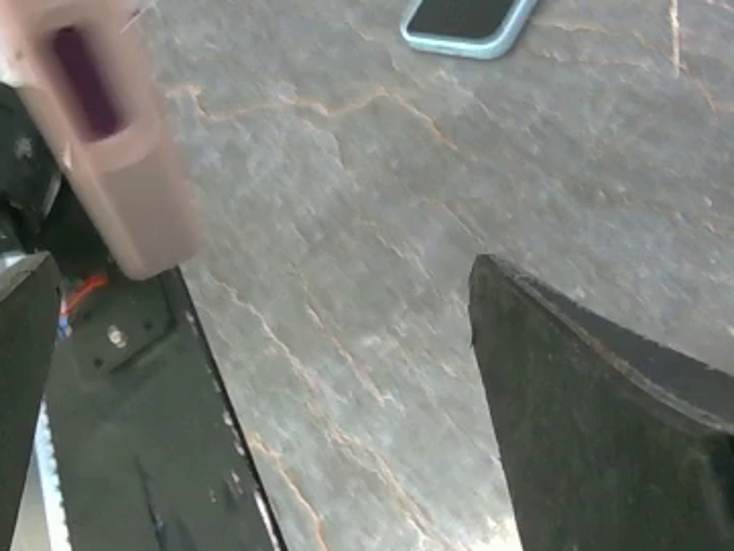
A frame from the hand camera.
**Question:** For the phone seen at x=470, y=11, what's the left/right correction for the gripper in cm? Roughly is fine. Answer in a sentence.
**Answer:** Measured sideways from the fingers, the position of the phone seen at x=470, y=11 is 12 centimetres to the right.

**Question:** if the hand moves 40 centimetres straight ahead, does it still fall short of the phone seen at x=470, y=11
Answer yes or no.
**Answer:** no

